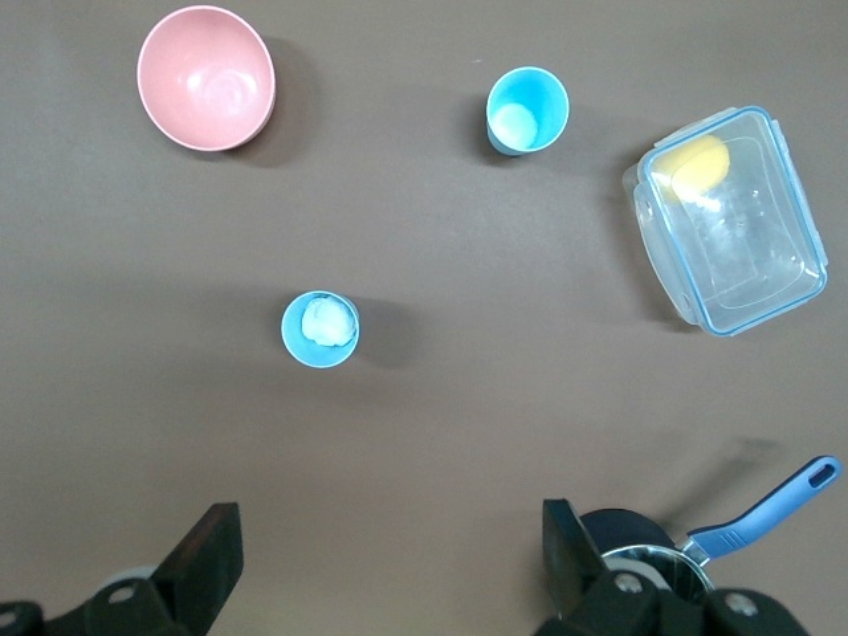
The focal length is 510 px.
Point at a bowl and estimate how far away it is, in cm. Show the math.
Position in the image: (207, 85)
Endpoints: (137, 78), (274, 78)
Span in pixels = 274 - 137 = 137 px
True span ~ 13.3 cm
Depth = focal length * true span / span in pixels = 510 * 13.3 / 137 = 49.5 cm
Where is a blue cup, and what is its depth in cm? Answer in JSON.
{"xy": [528, 109], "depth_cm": 54.1}
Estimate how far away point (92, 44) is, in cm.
54.2
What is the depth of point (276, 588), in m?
0.631
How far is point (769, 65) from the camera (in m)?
0.545
